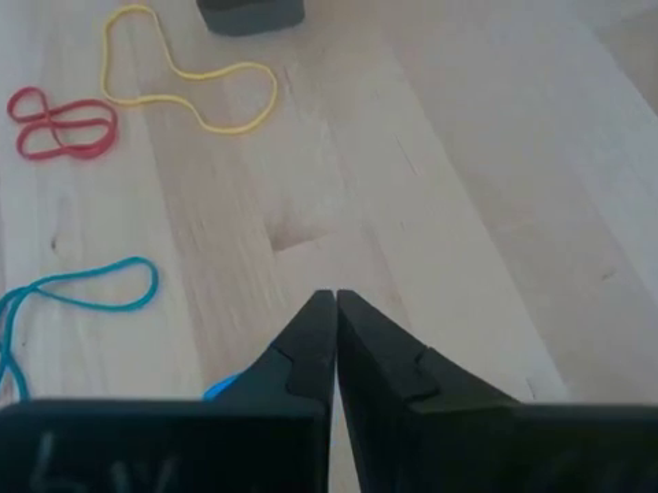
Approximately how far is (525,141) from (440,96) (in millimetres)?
47

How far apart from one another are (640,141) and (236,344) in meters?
0.204

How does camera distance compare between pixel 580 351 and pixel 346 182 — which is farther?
pixel 346 182

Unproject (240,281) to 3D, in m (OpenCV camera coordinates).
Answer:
(-0.042, 0.016, 0.206)

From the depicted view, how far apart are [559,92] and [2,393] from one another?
0.305m

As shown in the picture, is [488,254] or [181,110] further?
[181,110]

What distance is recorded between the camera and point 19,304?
212mm

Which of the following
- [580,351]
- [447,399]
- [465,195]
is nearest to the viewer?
[447,399]

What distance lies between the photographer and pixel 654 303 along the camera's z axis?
0.189 m

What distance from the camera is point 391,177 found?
0.715ft

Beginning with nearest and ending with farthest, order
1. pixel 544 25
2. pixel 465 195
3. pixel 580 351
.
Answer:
pixel 580 351 → pixel 465 195 → pixel 544 25

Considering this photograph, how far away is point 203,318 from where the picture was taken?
0.662 feet

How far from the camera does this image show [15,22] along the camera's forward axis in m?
0.281

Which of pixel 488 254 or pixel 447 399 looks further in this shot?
pixel 488 254

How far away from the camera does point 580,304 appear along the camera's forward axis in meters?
0.191

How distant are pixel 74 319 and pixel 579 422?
224mm

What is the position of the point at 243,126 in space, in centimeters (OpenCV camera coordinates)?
(-4.6, -6.4, 23.5)

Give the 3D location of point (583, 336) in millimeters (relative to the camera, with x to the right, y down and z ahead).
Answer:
(101, 36, 187)

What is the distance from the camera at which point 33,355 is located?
202 millimetres

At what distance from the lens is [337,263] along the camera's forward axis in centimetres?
20.6

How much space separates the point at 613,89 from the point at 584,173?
4.8 cm

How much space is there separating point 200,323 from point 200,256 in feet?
0.108

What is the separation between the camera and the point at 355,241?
20.8 centimetres
